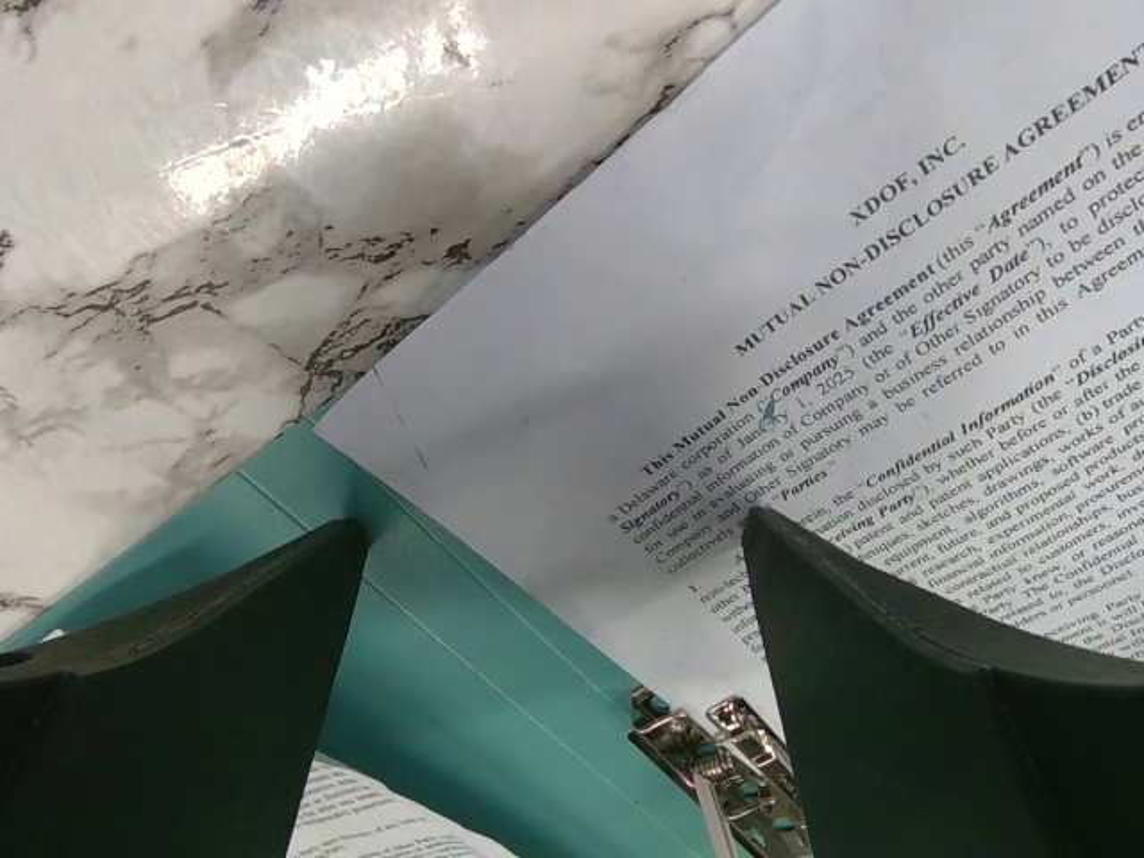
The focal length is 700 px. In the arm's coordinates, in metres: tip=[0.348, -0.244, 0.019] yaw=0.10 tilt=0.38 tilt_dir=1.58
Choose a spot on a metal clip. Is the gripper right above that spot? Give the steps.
Metal clip: pixel (733, 769)
Where the gripper would land: (546, 519)
Gap right in the picture ≈ 0.050 m
Gap up in the picture ≈ -0.086 m
Picture right, in the arm's axes = (cos(yaw), sin(yaw)) = (cos(0.10), sin(0.10)) = (0.995, 0.100)
Picture up, in the arm's axes = (-sin(yaw), cos(yaw)) = (-0.100, 0.995)
Move = gap right · picture right + gap up · picture up = 0.050 · (0.995, 0.100) + (-0.086) · (-0.100, 0.995) = (0.058, -0.081) m
New position = tip + move = (0.348, -0.244) + (0.058, -0.081) = (0.406, -0.325) m
Length of the move = √(0.058² + (-0.081)²) = 0.100 m
Lined up (within 0.02 m)? 0.100 ≥ 0.02, so no
